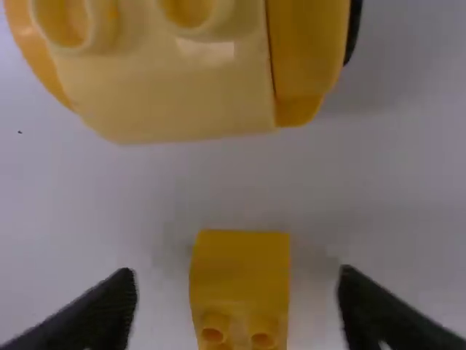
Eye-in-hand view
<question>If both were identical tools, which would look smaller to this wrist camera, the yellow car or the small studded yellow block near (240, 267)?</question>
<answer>the small studded yellow block</answer>
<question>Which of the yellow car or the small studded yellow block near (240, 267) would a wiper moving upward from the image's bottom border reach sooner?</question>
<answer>the small studded yellow block</answer>
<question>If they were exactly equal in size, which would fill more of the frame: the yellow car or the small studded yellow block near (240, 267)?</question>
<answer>the yellow car</answer>
